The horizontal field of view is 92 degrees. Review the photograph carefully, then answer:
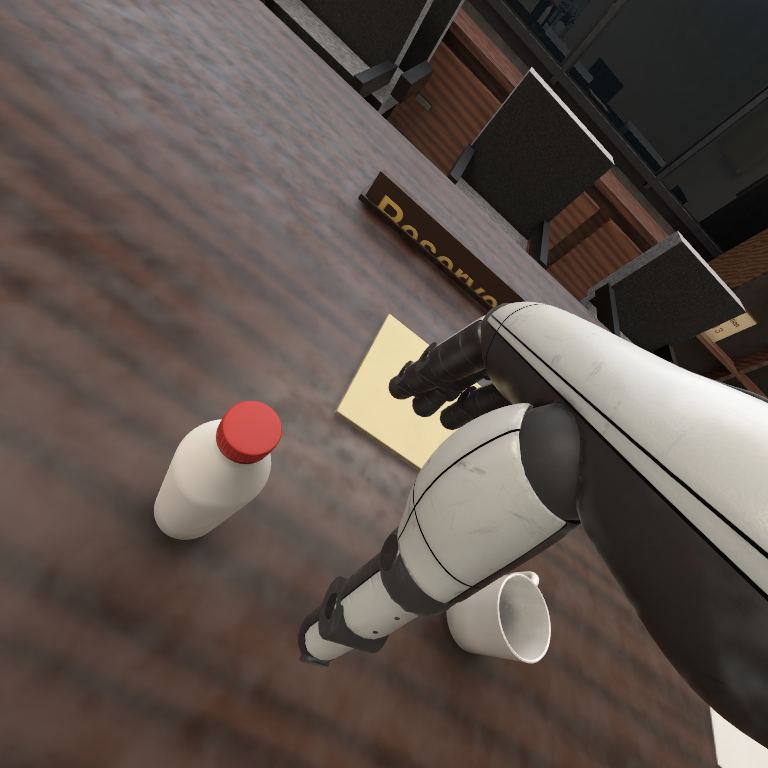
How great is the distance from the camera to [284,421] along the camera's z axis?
48.7 centimetres

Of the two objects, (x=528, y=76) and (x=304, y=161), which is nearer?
(x=304, y=161)

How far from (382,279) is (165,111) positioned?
17.66 inches

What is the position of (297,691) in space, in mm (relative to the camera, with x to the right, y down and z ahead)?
(-86, 305, 369)

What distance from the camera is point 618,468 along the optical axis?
7.9cm

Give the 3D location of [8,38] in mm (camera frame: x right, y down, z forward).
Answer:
(-520, -478, 515)

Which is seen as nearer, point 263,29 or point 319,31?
point 263,29

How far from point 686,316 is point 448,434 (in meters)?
2.111

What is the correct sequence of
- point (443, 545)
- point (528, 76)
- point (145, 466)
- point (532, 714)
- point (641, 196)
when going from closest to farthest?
point (443, 545) → point (145, 466) → point (532, 714) → point (528, 76) → point (641, 196)

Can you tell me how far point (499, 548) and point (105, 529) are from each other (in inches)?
15.27

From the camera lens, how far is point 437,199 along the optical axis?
1.014 m

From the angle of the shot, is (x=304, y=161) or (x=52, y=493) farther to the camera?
(x=304, y=161)

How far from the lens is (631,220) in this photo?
2.306 meters

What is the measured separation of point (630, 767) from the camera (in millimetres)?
543

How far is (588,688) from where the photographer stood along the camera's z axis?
56.5 cm

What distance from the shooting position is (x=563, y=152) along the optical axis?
169.8 centimetres

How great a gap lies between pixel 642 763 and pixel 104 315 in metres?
0.968

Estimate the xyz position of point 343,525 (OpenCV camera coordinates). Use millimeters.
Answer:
(-51, 178, 469)

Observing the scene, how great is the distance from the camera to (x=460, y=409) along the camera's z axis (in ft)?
0.911

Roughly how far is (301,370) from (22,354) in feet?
0.959

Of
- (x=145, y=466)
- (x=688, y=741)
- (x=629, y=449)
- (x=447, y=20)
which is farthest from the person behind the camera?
(x=447, y=20)

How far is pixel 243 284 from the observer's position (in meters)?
0.547

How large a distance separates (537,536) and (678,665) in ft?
0.113
